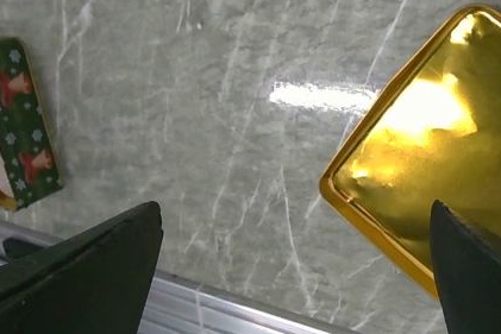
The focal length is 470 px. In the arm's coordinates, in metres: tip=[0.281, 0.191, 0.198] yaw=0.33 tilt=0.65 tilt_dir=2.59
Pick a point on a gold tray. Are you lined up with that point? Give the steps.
Gold tray: at (488, 126)
Spot straight below the gripper: (428, 87)
Offset right in the picture ≈ 0.040 m
Offset up in the picture ≈ -0.021 m
Picture right, in the arm's axes = (cos(yaw), sin(yaw)) = (cos(0.33), sin(0.33)) = (0.946, 0.324)
Picture up, in the arm's axes = (-sin(yaw), cos(yaw)) = (-0.324, 0.946)
Move = offset right × picture right + offset up × picture up = 0.040 × (0.946, 0.324) + (-0.021) × (-0.324, 0.946) = (0.045, -0.007) m
Target = tip + move = (0.281, 0.191) + (0.045, -0.007) = (0.326, 0.184) m
Length of the move = √(0.045² + (-0.007)²) = 0.046 m
Lined up (within 0.02 m)? 0.046 ≥ 0.02, so no
